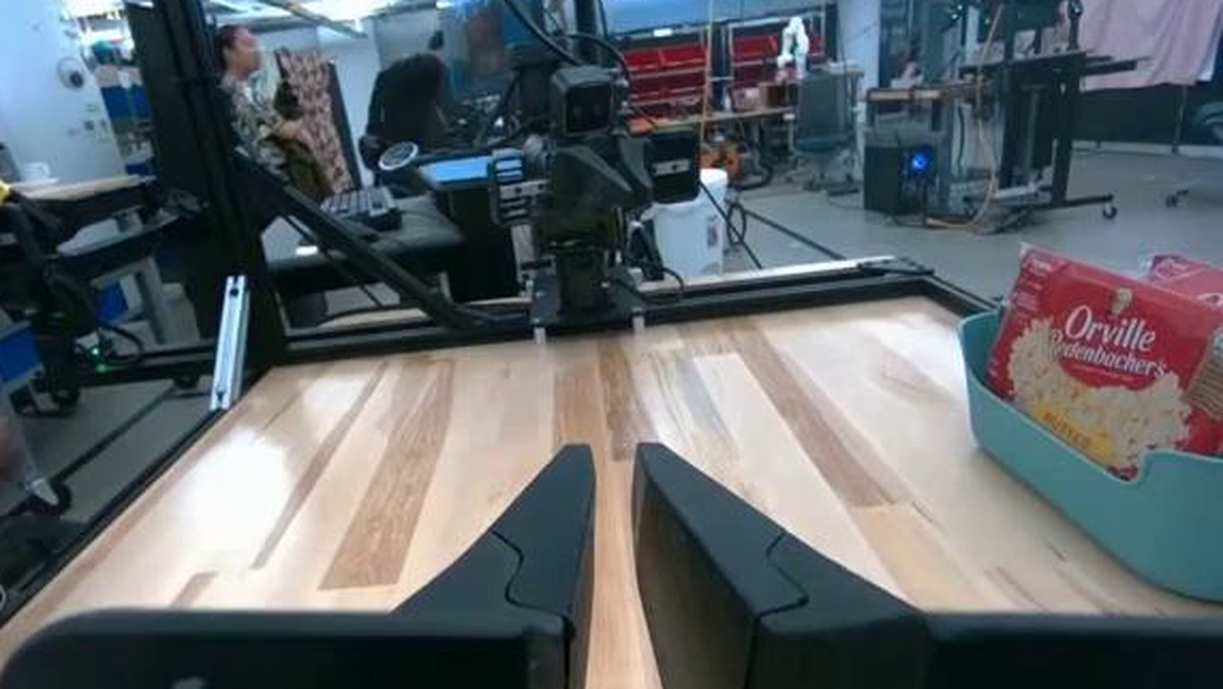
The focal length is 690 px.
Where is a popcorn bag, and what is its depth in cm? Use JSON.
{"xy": [1106, 356], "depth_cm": 34.1}
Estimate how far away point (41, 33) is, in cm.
349.4
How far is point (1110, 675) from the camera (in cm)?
3.4
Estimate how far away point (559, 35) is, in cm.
64.2
